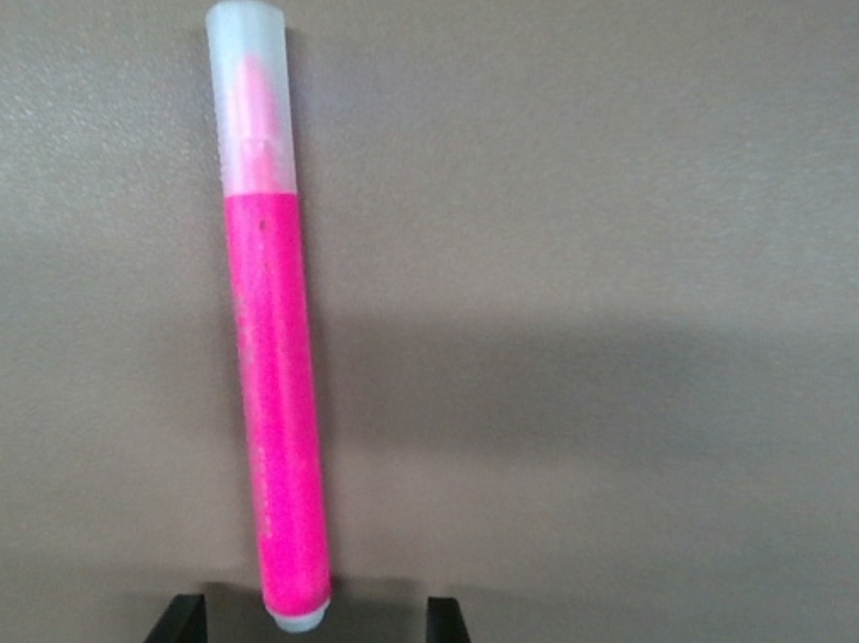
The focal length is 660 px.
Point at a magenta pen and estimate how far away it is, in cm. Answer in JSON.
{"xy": [245, 29], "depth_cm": 12.6}
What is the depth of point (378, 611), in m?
0.164
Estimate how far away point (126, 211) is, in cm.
14.4
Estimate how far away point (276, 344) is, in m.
0.139
